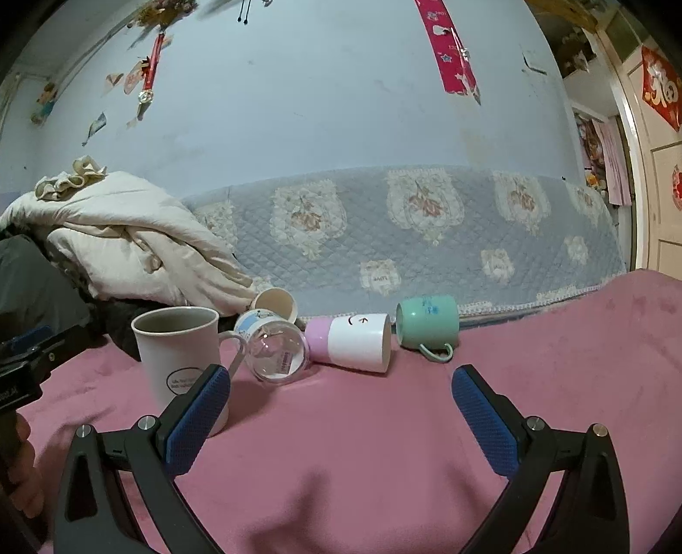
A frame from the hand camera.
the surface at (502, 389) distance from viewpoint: 247 mm
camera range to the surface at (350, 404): 263 mm
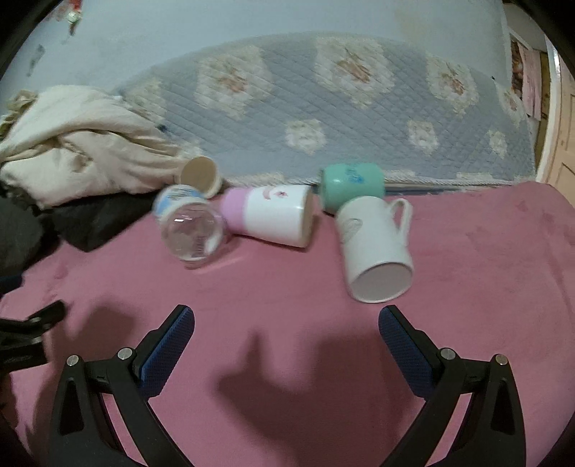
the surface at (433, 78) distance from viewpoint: 347 mm
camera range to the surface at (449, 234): 276 mm
